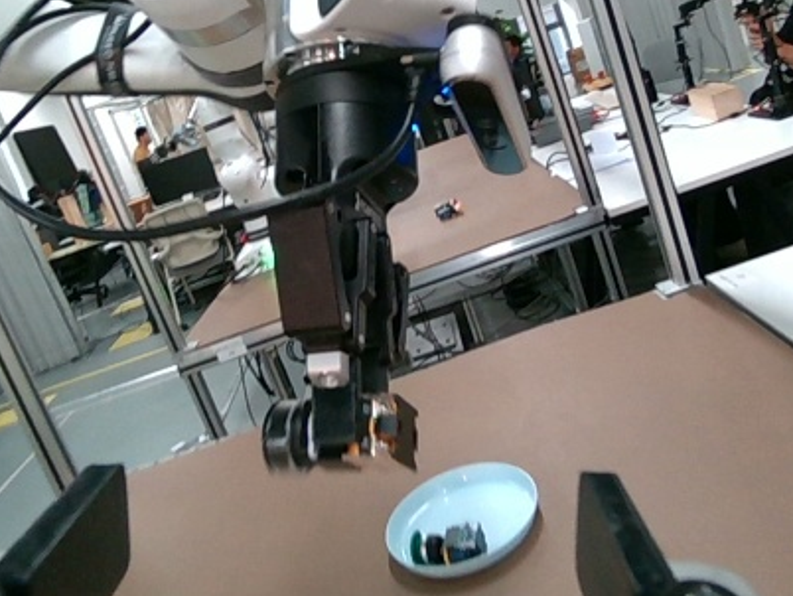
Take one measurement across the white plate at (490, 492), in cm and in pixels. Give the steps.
True span ≈ 18.1 cm
Edges: (386, 546), (538, 496)
Span in pixels = √((538 - 386)² + (546 - 496)²) = 160 px
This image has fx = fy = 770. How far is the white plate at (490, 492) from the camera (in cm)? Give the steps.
Depth = focal length × true span / span in pixels = 770 × 18.1 / 160 = 87.1 cm
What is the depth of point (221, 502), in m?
1.146
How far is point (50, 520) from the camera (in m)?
0.127
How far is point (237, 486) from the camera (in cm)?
117.8
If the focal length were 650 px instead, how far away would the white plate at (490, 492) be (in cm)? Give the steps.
Depth = focal length × true span / span in pixels = 650 × 18.1 / 160 = 73.5 cm
